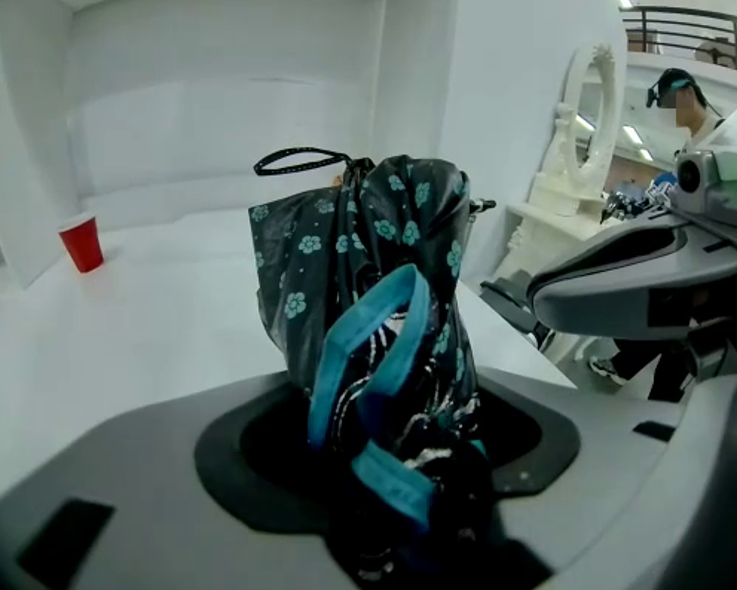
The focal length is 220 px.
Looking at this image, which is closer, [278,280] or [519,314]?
[278,280]

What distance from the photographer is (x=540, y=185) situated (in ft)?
2.33

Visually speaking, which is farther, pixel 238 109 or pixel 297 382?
pixel 238 109

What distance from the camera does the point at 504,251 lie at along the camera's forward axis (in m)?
0.92

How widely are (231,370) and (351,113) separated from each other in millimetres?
530

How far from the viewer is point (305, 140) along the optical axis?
41.7 centimetres

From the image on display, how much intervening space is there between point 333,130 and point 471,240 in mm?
634

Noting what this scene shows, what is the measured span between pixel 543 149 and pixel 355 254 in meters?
1.09

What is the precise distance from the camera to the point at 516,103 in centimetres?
50.3

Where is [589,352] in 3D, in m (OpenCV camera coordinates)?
(1.392, 0.433, 1.064)

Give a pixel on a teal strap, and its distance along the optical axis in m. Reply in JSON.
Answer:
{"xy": [363, 344], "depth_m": 0.080}

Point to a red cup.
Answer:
(83, 245)

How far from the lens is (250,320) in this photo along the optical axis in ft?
0.73

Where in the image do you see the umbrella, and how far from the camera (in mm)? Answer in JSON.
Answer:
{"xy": [378, 269], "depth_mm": 86}

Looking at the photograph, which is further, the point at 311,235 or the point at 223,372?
the point at 223,372

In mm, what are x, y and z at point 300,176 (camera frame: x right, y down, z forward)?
(-159, -264, 459)

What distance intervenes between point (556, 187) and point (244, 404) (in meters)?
1.08

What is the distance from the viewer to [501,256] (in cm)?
93.4

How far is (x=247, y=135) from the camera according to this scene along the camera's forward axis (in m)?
0.37

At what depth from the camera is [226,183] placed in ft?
1.35
